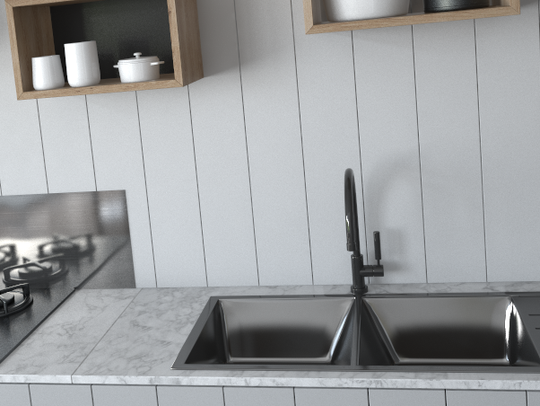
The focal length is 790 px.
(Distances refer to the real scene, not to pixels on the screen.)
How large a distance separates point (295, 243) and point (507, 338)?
0.58 m

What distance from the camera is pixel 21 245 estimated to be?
2366 mm

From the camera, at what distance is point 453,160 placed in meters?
2.14

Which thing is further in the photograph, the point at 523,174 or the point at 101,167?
the point at 101,167

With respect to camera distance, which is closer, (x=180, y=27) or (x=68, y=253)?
(x=180, y=27)

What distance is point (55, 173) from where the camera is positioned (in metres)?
2.30

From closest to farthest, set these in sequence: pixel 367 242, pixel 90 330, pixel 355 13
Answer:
pixel 355 13
pixel 90 330
pixel 367 242

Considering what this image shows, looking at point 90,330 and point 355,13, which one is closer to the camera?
point 355,13

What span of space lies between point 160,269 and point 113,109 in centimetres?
49

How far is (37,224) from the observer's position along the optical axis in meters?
2.34

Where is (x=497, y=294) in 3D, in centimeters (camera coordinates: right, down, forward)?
(57, 23, 211)

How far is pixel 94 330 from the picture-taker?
2056mm

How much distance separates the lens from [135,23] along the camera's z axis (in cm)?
216

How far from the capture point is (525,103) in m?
2.08

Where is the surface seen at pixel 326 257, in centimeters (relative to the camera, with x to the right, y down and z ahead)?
(16, 15, 225)

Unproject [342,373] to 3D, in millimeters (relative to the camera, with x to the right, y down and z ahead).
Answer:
(150, 356, 1740)

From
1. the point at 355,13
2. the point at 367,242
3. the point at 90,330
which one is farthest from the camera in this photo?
the point at 367,242

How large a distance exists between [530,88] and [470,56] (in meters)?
0.17

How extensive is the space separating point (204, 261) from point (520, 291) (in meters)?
0.84

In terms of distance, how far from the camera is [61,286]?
2.38 m

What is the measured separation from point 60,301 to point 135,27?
0.81 metres

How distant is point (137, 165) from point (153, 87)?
37 cm

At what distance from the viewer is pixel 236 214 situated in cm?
226
